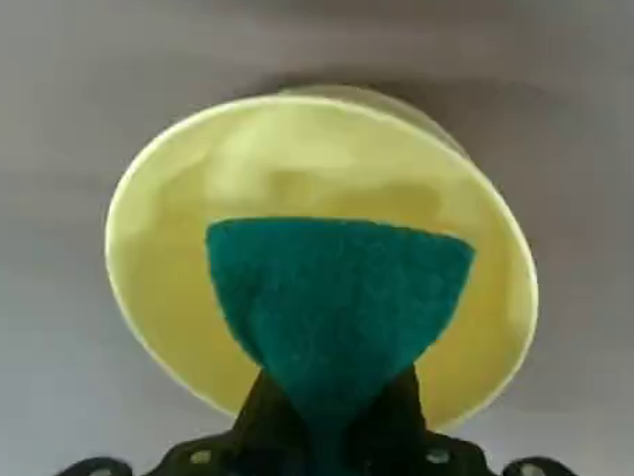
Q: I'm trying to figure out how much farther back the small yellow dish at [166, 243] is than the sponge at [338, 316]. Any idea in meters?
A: 0.050 m more distance.
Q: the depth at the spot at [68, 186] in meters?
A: 0.206 m from the camera.
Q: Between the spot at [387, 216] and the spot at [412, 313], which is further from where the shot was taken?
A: The spot at [387, 216], by depth.
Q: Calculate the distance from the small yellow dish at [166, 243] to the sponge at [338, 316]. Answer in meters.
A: Best guess: 0.073 m.
